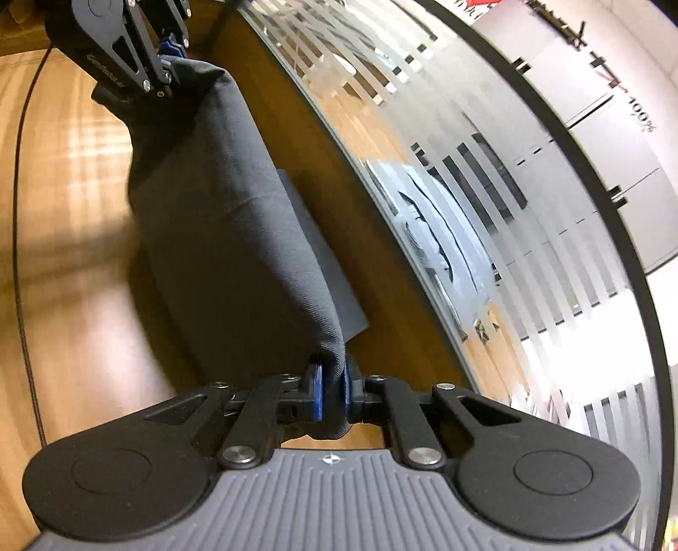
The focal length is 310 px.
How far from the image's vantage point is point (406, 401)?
0.086 m

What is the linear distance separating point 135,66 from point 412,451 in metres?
0.248

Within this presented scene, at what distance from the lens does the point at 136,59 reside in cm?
13.6

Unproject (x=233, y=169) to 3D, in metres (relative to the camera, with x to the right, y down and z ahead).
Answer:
(-0.054, -0.068, 0.162)

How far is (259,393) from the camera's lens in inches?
3.52

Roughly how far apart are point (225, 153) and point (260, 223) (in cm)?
5.0

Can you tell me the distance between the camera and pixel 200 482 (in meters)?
0.045

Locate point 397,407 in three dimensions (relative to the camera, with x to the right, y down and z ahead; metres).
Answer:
(0.018, 0.031, 0.080)

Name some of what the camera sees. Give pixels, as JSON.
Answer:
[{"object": "garment", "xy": [228, 237]}, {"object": "thin black cable", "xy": [15, 262]}]

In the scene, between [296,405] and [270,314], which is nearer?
[296,405]

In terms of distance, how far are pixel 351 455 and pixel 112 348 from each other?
26.0cm

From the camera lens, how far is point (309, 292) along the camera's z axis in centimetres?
14.4

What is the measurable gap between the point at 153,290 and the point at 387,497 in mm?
300

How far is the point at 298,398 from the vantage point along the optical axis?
0.095 meters

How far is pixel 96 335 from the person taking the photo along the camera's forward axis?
22.4cm

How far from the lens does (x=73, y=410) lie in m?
0.185

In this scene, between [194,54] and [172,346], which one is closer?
[172,346]

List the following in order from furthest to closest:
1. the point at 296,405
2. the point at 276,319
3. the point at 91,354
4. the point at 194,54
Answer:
the point at 194,54
the point at 91,354
the point at 276,319
the point at 296,405
